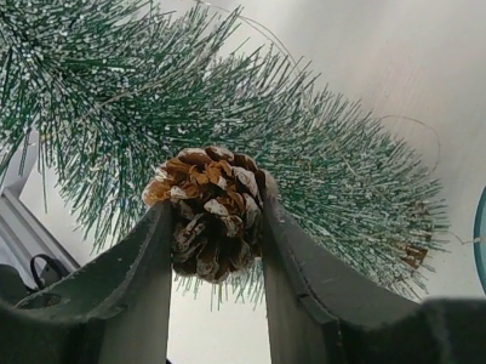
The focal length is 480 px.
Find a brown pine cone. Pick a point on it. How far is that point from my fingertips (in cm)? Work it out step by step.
Where the fingertips would meet: at (218, 212), depth ≈ 14.9 cm
Brown pine cone: at (212, 185), depth ≈ 14.2 cm
Ahead = object depth - fingertip depth = 14.2 - 14.9 = -0.7 cm
Right of the fingertips ≈ -0.2 cm
Down from the fingertips ≈ -0.9 cm
Total distance = √(ahead² + right² + down²) = √((-0.7)² + (-0.2)² + (-0.9)²) = 1.2 cm
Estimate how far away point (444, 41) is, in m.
0.387
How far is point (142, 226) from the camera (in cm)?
11.9
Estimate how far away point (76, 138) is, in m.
0.172
